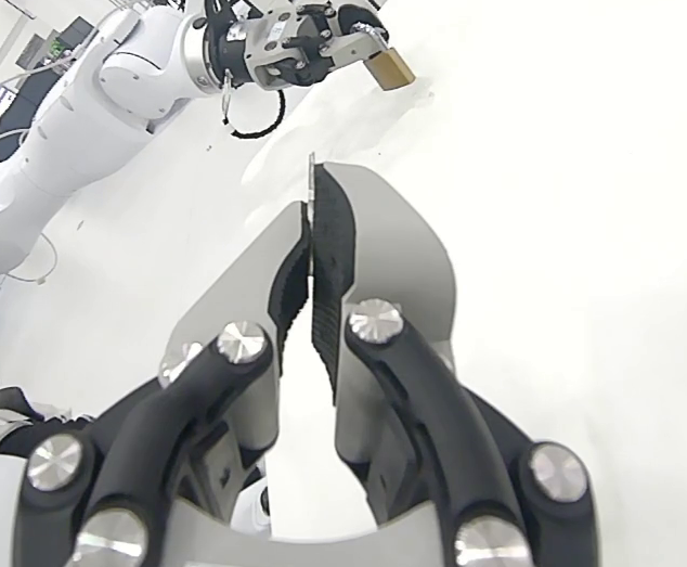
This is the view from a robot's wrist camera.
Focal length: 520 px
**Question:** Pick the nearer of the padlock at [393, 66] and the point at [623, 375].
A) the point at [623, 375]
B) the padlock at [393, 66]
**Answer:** A) the point at [623, 375]

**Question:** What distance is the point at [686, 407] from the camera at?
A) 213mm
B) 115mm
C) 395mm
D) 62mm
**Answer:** A) 213mm

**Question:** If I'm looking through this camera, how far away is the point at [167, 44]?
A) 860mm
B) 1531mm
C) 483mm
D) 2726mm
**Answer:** C) 483mm

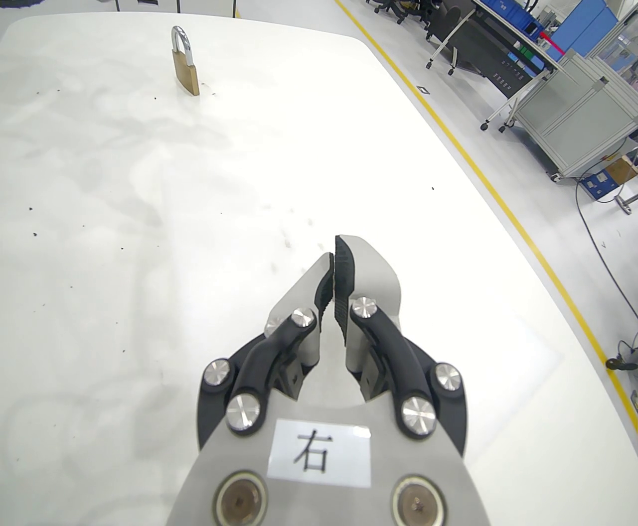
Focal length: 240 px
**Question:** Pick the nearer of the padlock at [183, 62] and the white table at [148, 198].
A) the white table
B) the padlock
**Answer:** A) the white table

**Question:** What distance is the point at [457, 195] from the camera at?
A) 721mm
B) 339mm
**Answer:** B) 339mm

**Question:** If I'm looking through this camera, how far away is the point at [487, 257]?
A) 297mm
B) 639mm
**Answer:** A) 297mm

